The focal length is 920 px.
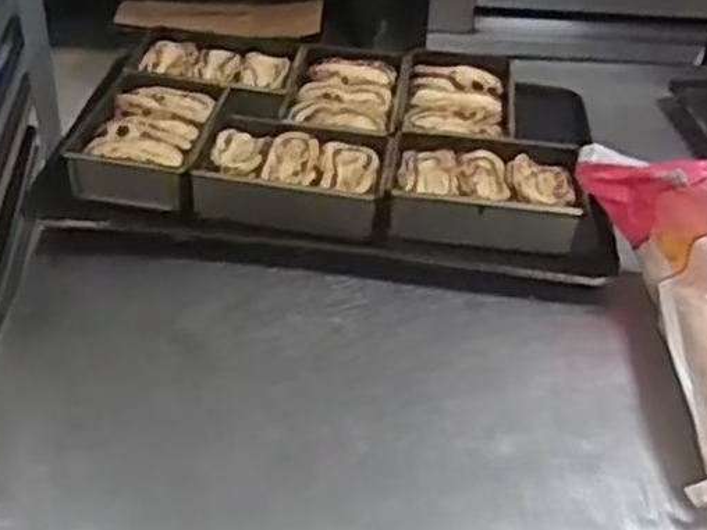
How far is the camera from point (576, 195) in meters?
0.916

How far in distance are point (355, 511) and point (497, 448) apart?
0.133 meters

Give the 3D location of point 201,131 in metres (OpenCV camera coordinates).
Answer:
(-0.163, -0.143, 0.980)

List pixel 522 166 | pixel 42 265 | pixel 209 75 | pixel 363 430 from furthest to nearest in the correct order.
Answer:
1. pixel 209 75
2. pixel 522 166
3. pixel 42 265
4. pixel 363 430

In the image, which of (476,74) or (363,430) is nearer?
(363,430)

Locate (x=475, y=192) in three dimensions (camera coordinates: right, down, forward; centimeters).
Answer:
(11.9, -7.1, 91.3)

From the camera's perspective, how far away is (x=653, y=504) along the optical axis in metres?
0.706

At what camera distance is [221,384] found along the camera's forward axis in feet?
2.543

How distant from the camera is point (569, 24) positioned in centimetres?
266.4

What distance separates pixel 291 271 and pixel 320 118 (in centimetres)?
21.2

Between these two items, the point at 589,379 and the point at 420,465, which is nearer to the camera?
the point at 420,465

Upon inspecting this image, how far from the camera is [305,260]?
0.896 metres

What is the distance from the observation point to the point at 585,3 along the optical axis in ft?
8.462

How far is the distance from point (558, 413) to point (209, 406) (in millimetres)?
289

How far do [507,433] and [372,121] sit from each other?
0.414 m

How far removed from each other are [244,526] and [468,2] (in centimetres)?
226.9

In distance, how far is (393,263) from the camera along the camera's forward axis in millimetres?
893

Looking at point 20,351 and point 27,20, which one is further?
point 27,20

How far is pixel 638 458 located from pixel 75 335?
48.9 cm

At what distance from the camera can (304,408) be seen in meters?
0.758

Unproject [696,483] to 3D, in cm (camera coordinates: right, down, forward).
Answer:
(25.4, 16.2, 69.7)

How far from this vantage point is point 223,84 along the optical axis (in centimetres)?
105.3

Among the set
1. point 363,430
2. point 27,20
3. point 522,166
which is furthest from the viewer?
point 27,20
